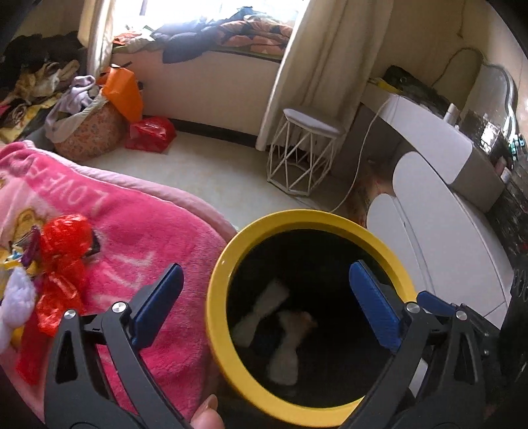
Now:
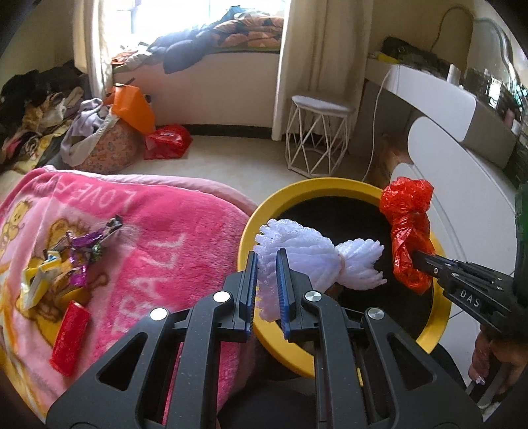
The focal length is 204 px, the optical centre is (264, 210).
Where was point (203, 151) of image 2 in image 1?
[185, 149]
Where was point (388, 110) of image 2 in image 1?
[378, 137]
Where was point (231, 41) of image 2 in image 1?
[235, 42]
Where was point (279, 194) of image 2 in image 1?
[258, 223]
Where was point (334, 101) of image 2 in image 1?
[325, 120]
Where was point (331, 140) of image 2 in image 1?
[315, 158]
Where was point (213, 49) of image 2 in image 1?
[215, 46]
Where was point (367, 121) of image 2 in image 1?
[354, 145]
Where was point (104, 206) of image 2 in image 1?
[72, 204]
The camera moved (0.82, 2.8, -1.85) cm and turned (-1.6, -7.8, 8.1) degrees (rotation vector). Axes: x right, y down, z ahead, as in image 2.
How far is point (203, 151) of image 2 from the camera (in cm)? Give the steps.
Same point in image 1: (185, 149)
Lens distortion: too large to triangulate
Depth by eye: about 131.2 cm
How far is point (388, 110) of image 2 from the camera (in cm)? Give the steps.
Same point in image 1: (378, 137)
Lens distortion: too large to triangulate
Depth by eye: about 102.2 cm
